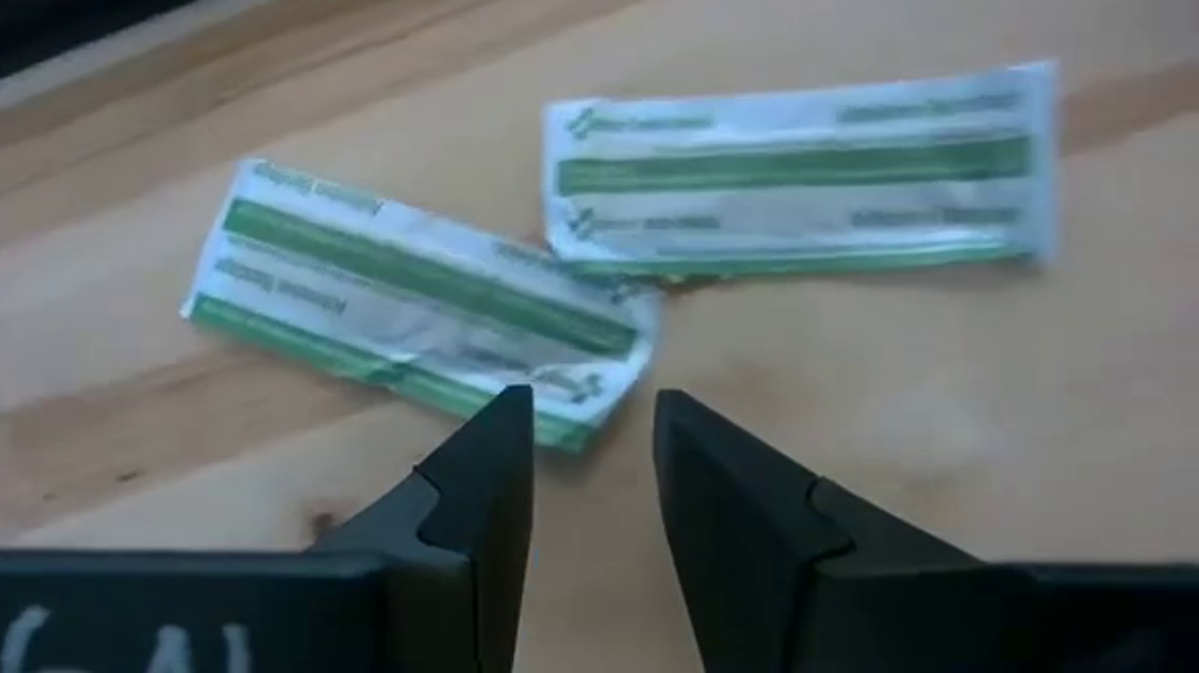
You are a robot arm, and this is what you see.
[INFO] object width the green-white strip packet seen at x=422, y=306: 37 mm
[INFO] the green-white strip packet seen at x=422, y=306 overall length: 98 mm
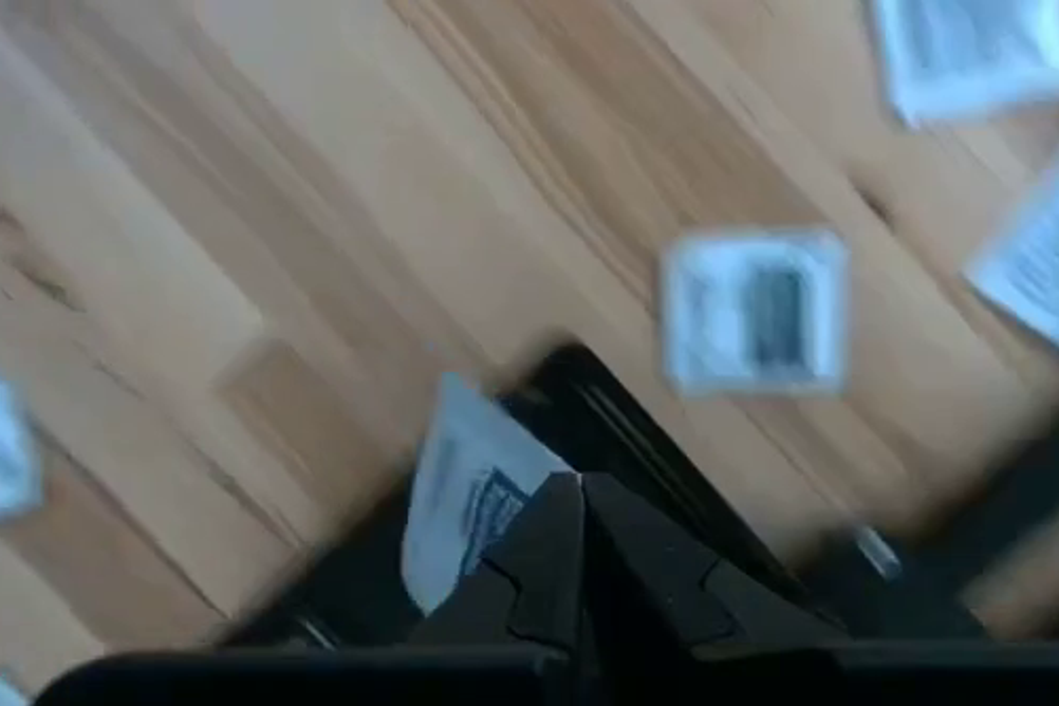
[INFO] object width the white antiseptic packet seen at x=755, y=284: 58 mm
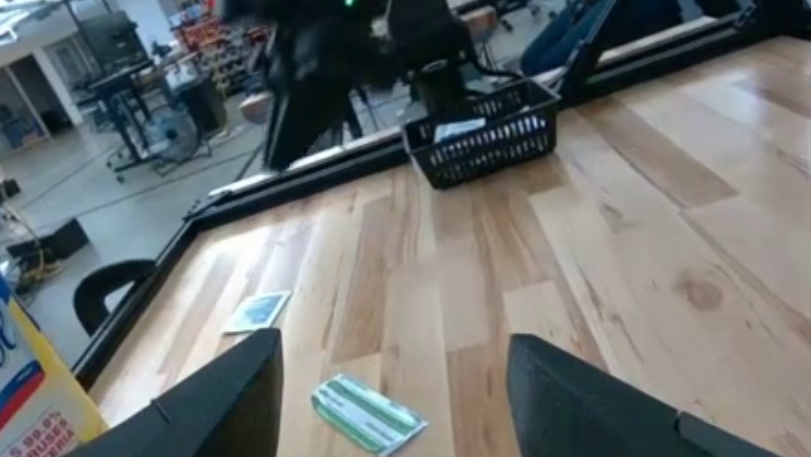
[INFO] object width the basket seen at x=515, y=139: 153 mm
